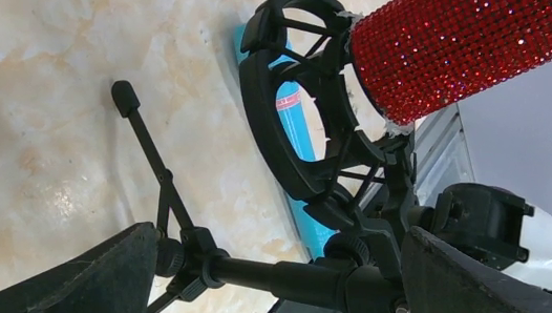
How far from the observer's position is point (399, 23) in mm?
139

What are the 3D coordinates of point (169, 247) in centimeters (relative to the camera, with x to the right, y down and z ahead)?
(-6.0, 5.1, 25.2)

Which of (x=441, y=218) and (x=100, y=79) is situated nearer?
(x=100, y=79)

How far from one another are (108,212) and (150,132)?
6.1 centimetres

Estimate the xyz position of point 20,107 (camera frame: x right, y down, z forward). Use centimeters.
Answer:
(-14.1, -2.7, 25.0)

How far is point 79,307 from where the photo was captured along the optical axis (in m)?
0.092

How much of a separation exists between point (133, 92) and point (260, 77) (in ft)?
0.564

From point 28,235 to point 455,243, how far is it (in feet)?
1.126

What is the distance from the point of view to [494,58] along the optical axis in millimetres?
129

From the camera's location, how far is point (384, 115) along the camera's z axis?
0.495ft

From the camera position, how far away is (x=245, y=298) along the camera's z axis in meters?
0.369

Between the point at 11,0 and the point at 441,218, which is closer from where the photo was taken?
the point at 11,0

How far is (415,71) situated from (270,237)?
0.277 metres

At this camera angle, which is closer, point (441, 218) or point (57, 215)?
point (57, 215)

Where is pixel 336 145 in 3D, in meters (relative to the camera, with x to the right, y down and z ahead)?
(0.021, -0.004, 0.161)

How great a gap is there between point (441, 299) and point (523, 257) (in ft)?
1.109

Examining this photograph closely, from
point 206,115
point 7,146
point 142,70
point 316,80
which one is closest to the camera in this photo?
point 316,80

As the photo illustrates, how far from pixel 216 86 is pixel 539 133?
539 millimetres

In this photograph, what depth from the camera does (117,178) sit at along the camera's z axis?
0.290 meters

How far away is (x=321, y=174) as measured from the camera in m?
0.153

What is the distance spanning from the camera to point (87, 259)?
109mm

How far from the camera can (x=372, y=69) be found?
0.472 ft

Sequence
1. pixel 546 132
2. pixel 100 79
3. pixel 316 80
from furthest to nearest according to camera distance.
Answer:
1. pixel 546 132
2. pixel 100 79
3. pixel 316 80
